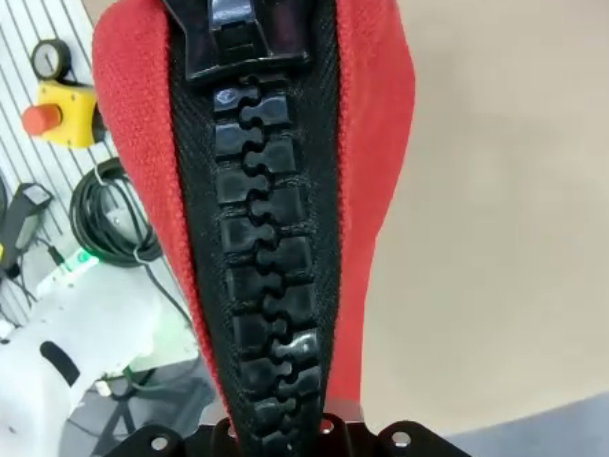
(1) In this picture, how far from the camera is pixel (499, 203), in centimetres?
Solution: Roughly 39.6 centimetres.
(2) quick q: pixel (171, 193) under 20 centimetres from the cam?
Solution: Yes.
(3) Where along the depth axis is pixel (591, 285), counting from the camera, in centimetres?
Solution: Roughly 40.0 centimetres.
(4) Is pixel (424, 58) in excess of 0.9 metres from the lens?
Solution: No.
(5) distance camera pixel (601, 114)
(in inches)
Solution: Roughly 13.8 inches.
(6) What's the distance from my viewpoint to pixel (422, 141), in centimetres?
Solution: Roughly 39.3 centimetres.
